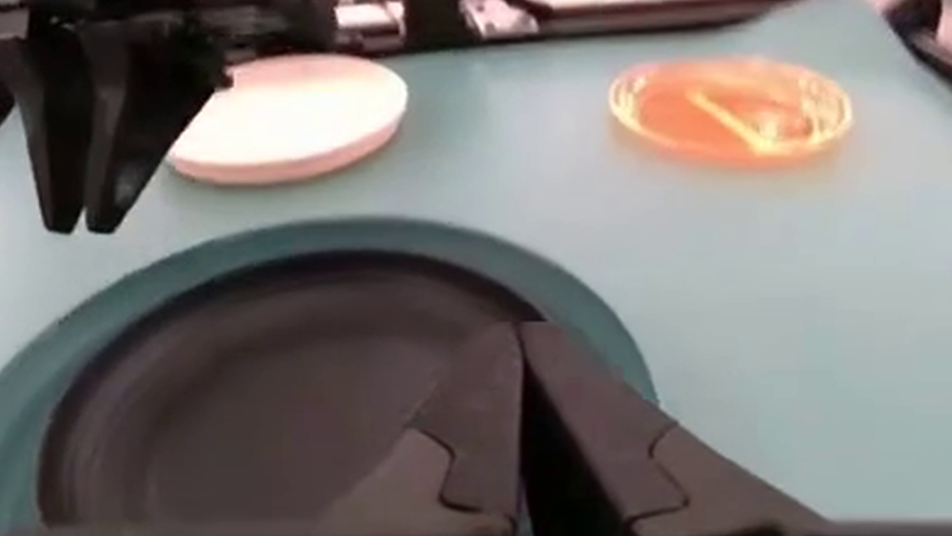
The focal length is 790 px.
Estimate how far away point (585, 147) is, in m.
0.521
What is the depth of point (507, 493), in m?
0.061
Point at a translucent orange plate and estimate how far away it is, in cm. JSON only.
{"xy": [736, 110], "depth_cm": 55.2}
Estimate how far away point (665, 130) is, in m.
0.532
